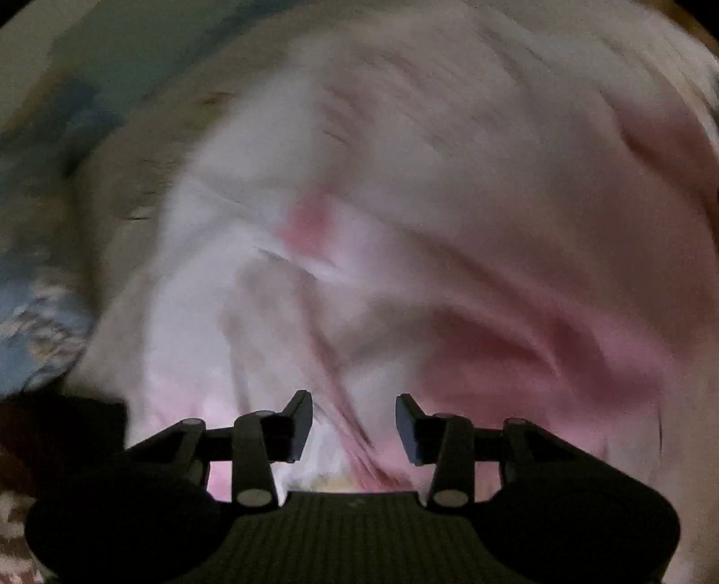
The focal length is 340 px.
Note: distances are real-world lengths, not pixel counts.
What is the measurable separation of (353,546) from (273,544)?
0.014 meters

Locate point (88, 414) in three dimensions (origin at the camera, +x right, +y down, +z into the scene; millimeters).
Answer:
(-313, 106, 274)

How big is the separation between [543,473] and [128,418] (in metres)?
0.349

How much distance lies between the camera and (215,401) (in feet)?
0.814

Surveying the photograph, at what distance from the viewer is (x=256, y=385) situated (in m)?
0.242

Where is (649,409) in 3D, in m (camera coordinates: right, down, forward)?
(0.194, 0.061, 0.164)

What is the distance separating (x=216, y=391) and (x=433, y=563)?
245mm

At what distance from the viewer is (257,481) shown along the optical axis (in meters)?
0.067

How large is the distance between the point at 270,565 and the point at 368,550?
1.7cm

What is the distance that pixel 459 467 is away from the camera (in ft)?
0.239

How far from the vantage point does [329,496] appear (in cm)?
6.2

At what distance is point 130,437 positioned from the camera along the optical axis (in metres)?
0.261

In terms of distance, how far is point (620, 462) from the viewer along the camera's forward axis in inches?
6.34

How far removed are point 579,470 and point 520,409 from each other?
0.138 metres

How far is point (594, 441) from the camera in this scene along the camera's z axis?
0.171m

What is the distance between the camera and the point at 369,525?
5.4cm

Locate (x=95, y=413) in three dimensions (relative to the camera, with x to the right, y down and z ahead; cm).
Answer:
(-30.1, 10.4, 27.5)
